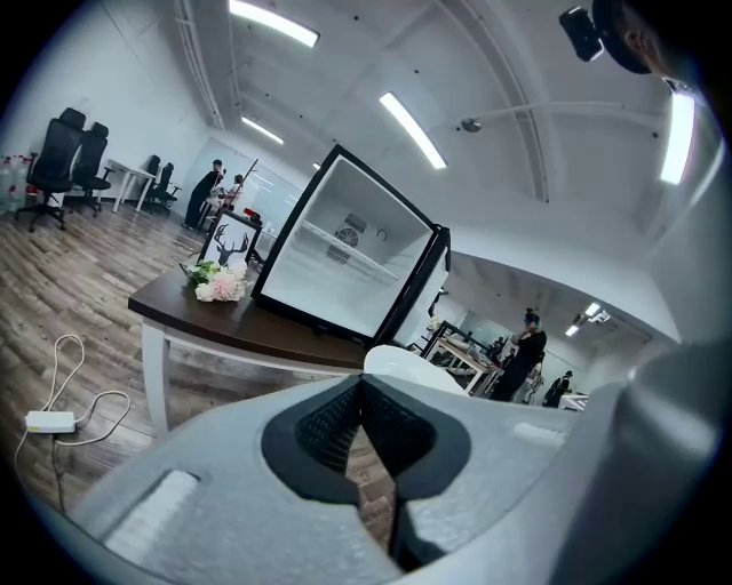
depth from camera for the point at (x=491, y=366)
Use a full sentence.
In this image, the depth of the point at (x=491, y=366) is roughly 2.03 m.

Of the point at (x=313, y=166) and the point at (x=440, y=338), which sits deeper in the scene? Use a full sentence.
Looking at the point at (x=313, y=166) and the point at (x=440, y=338), the one further back is the point at (x=313, y=166).

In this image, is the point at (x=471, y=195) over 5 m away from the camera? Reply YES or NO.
NO.

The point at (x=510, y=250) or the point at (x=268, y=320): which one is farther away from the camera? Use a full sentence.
Of the point at (x=510, y=250) and the point at (x=268, y=320), the one sitting further away is the point at (x=510, y=250).

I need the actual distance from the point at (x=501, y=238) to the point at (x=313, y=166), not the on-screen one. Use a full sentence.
In the real scene, the point at (x=501, y=238) and the point at (x=313, y=166) are separated by 4.55 m, point to point.

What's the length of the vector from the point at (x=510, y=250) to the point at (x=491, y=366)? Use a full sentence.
The real-world distance between the point at (x=510, y=250) and the point at (x=491, y=366) is approximately 1.69 m.

